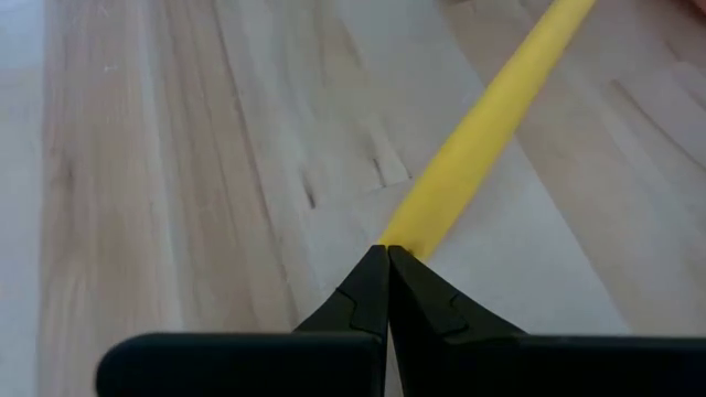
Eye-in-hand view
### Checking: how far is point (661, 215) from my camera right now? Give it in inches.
4.3in

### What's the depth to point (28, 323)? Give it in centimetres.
10.4cm

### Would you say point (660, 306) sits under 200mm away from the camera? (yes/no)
Yes

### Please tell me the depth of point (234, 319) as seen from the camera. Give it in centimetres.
10.1cm

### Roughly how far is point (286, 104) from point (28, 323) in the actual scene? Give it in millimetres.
103mm

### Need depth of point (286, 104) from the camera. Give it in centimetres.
13.1cm

